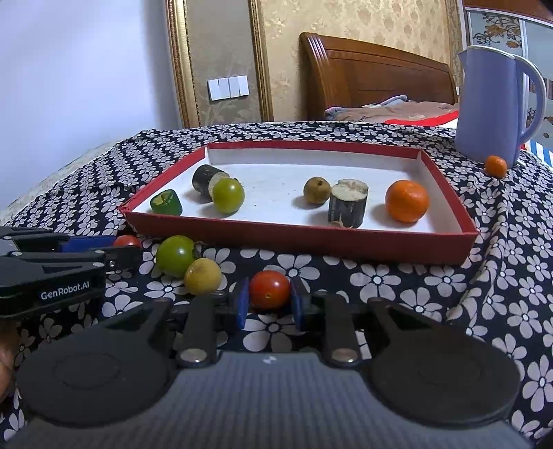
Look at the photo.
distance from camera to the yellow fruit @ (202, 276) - 172 millimeters
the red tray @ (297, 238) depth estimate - 186 millimeters
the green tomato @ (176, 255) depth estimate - 187 millimeters
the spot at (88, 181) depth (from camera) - 432 millimeters
